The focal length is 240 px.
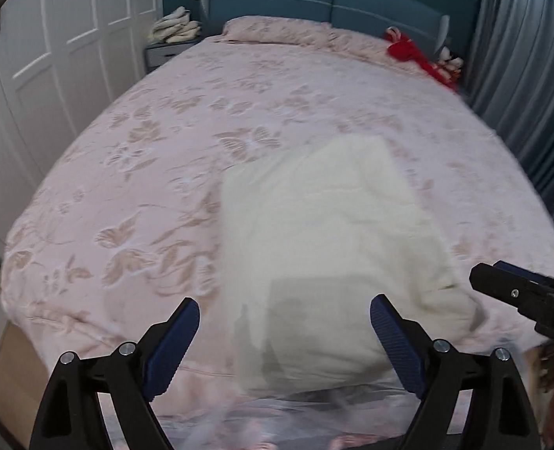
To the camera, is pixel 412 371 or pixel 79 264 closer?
pixel 412 371

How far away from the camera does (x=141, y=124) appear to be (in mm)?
506

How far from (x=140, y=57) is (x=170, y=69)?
1039 mm

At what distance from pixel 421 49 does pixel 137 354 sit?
2.21 m

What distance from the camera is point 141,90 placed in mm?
645

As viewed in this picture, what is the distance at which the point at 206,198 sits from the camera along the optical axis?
37.7cm

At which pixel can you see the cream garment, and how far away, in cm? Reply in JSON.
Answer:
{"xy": [334, 258], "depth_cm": 18.3}

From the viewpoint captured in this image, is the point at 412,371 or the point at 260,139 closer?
the point at 412,371

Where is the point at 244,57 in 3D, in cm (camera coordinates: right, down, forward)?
(-15.4, -77.0, 90.9)

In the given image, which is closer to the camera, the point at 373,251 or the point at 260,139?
the point at 373,251

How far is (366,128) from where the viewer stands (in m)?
0.57

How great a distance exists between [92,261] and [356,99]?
0.82 meters

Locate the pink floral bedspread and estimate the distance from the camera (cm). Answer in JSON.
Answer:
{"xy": [158, 180], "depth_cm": 39.4}

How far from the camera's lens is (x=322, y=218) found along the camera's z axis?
20.9 cm

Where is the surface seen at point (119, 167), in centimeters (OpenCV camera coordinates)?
(-32.2, -11.9, 40.7)

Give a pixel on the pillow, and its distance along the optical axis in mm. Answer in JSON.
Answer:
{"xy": [275, 29], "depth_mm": 1097}

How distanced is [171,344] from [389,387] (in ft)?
0.96

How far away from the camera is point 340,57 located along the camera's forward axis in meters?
1.07

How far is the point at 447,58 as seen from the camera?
132.1 cm

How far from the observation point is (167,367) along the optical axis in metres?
0.07
